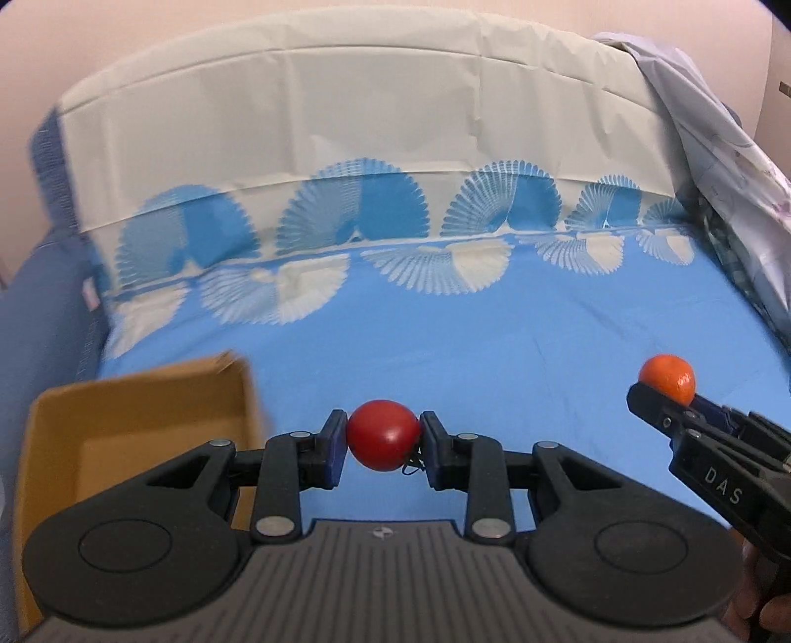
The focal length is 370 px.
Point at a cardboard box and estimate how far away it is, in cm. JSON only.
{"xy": [97, 434], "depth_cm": 34.4}
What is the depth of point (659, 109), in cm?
58.5
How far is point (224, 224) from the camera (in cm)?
54.7
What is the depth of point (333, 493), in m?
0.37
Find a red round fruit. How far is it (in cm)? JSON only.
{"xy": [383, 432], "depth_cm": 13.5}
